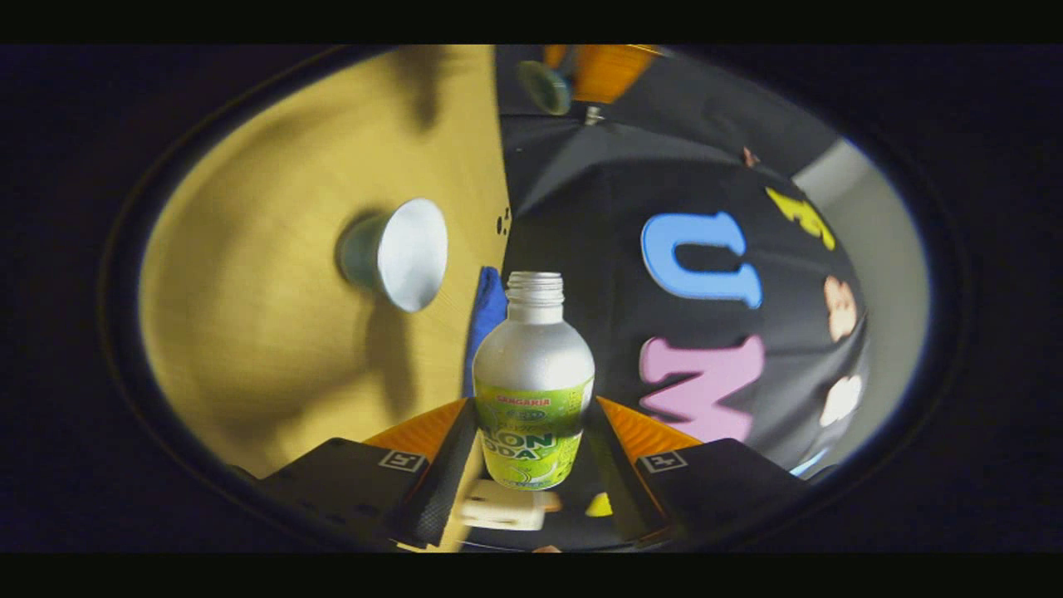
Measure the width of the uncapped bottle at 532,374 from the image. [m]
0.056 meters
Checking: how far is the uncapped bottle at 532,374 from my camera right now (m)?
0.113 meters
